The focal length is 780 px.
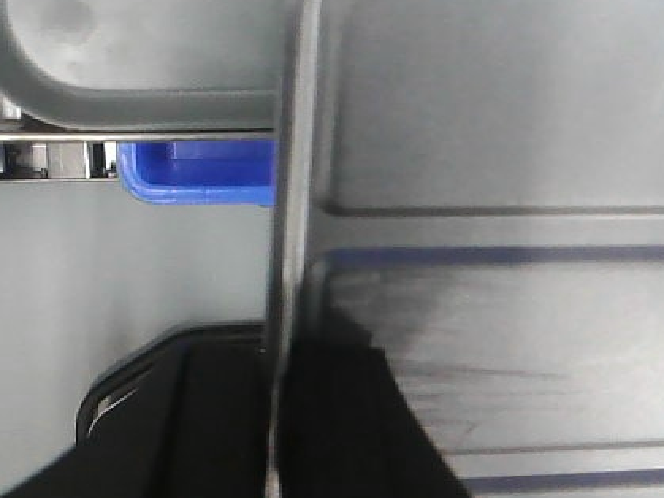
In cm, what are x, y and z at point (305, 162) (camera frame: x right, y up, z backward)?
(-0.4, 1.3, -11.6)

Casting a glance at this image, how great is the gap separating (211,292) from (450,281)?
91.6cm

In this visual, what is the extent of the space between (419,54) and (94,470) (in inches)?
2.94

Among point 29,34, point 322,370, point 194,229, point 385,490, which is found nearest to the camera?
point 385,490

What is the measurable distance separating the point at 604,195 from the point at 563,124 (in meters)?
0.015

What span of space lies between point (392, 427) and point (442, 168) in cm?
4.7

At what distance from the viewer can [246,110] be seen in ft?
0.793

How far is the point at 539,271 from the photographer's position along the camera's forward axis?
136mm

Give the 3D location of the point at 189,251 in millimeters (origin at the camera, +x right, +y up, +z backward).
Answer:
(-184, -3, -1002)

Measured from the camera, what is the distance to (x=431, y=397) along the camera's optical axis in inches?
5.56

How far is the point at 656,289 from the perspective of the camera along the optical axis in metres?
0.143

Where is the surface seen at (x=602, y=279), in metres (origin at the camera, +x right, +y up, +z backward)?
(0.046, -0.005, -0.140)

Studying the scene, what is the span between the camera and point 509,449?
0.492 ft

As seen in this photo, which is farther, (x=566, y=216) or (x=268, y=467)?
(x=566, y=216)

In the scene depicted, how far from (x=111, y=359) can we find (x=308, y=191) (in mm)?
966

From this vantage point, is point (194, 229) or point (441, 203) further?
point (194, 229)

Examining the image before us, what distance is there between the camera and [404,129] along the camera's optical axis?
12.1cm

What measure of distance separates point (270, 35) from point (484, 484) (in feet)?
0.484

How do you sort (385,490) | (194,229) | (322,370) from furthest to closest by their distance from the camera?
(194,229)
(322,370)
(385,490)

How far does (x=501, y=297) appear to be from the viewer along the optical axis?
0.448 ft

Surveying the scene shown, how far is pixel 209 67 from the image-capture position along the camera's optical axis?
0.773 ft

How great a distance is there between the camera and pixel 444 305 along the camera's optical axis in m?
0.134
